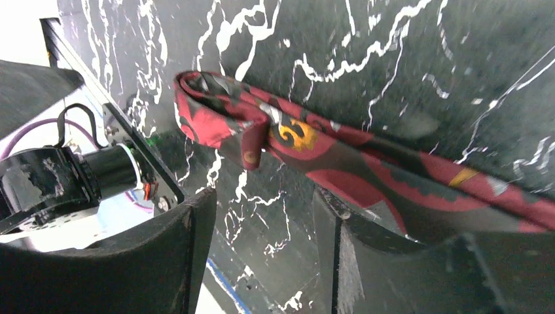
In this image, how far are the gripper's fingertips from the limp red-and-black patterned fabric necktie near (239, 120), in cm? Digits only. 5.2
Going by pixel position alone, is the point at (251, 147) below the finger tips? no
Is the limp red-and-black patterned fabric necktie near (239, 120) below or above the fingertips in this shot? above
